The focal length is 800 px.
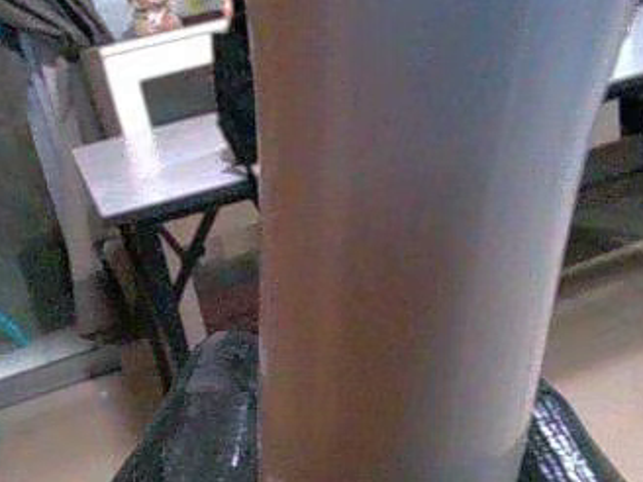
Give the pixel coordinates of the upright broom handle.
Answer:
(395, 220)

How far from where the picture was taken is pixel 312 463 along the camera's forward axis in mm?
56

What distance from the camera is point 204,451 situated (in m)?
0.063

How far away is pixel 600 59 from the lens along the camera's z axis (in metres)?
0.061

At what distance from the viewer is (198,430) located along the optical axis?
2.59 inches

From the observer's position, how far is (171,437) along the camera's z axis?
0.067 metres

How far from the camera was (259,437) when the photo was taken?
0.061 metres

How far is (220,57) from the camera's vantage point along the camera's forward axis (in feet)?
3.299
